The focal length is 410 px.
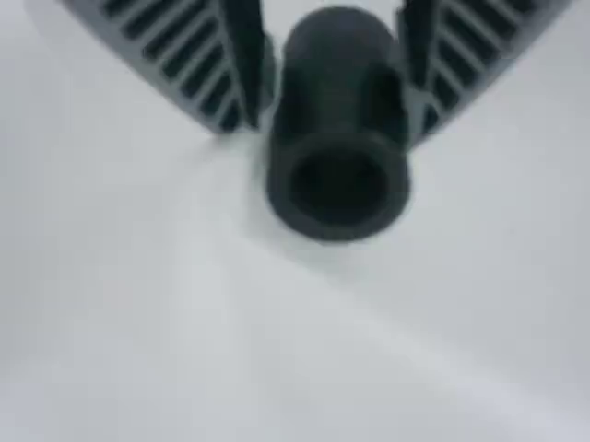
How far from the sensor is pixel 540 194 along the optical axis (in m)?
0.141

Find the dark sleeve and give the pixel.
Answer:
(340, 184)

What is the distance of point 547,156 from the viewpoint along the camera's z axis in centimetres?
13.2

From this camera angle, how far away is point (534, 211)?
0.146 meters

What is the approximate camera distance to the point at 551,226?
14.8 cm
